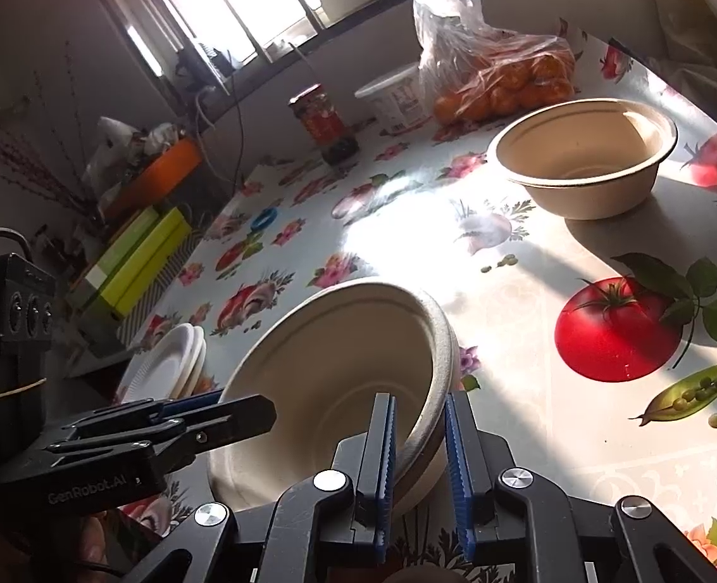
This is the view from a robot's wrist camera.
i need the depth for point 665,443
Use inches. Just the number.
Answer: 4.3
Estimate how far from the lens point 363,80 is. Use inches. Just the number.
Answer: 26.9
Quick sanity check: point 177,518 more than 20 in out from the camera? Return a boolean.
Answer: False
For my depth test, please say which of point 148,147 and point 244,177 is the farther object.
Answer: point 244,177
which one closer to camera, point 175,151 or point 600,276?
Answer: point 600,276
